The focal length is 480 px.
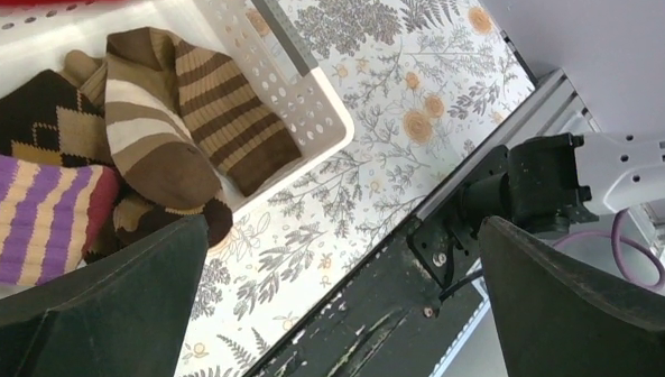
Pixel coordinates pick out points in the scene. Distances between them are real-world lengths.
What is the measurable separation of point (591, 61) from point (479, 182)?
322 mm

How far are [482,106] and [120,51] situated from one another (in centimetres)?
41.9

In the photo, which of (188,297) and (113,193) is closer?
(188,297)

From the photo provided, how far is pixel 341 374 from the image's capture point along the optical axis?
418 mm

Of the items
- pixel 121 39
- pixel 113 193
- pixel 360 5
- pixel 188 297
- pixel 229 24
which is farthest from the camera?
pixel 360 5

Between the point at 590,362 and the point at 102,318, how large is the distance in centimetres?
8.7

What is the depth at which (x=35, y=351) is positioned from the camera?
0.236ft

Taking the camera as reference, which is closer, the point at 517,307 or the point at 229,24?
the point at 517,307

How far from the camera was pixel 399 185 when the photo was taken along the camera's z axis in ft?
1.642

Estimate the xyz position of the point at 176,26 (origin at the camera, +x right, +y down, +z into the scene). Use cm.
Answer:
(-13.6, -14.2, 42.0)

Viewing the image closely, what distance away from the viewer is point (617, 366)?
0.243ft

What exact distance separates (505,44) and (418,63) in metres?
0.175

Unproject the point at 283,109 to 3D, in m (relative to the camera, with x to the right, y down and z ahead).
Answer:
(-0.043, -0.070, 0.424)

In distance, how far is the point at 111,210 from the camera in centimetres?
32.1

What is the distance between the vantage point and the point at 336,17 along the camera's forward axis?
20.27 inches

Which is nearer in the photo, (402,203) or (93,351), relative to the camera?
(93,351)

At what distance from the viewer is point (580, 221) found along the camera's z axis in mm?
417

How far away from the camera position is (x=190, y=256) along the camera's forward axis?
0.138 meters

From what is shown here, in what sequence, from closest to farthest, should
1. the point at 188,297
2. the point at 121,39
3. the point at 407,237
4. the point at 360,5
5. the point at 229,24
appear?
the point at 188,297 → the point at 121,39 → the point at 229,24 → the point at 407,237 → the point at 360,5

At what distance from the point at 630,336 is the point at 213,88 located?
38.9cm

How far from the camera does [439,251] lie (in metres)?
0.491

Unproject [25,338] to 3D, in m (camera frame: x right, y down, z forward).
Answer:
(-0.043, 0.021, 0.070)

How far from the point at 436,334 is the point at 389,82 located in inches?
10.58
